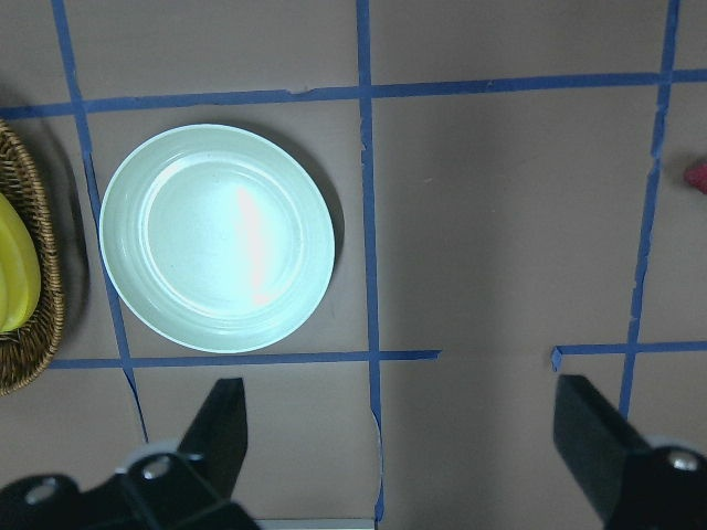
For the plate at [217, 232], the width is 19.8 centimetres.
